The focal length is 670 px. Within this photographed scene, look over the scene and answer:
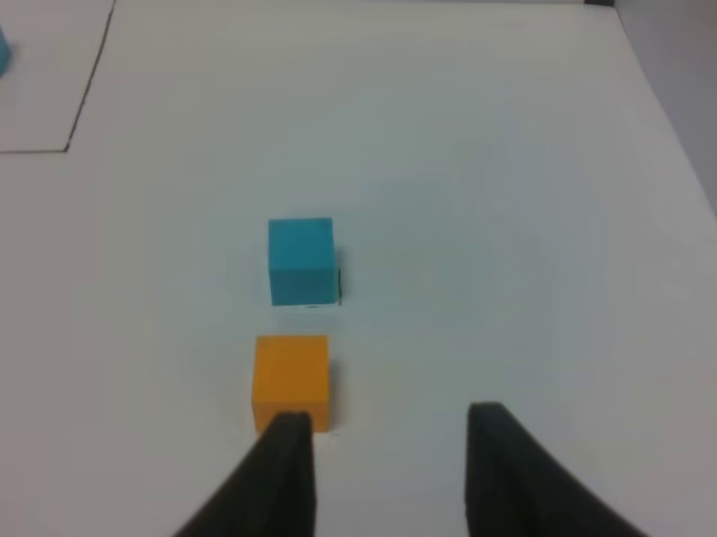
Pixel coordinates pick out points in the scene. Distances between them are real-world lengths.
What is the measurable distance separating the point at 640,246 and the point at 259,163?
0.281m

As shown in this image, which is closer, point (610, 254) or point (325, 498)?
point (325, 498)

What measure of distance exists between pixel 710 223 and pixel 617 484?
0.225m

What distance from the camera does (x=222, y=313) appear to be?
42.4 centimetres

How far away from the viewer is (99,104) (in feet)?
1.817

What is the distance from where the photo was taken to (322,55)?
0.613 m

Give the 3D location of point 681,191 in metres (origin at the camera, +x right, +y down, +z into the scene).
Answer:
(0.242, -0.060, 0.506)

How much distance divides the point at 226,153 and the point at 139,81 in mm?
123

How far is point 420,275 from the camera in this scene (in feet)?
1.476

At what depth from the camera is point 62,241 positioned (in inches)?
17.97

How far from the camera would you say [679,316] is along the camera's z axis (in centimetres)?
43.1

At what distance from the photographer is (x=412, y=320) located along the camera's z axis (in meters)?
0.426

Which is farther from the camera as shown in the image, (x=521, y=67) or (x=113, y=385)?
(x=521, y=67)

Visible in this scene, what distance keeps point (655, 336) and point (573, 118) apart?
218 millimetres

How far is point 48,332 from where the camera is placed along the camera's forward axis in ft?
1.346

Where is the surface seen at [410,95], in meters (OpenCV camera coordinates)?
(0.047, -0.152, 0.578)

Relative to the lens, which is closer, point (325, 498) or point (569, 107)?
point (325, 498)

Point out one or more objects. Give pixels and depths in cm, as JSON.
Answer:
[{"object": "blue block", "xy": [301, 258], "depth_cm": 40.3}]
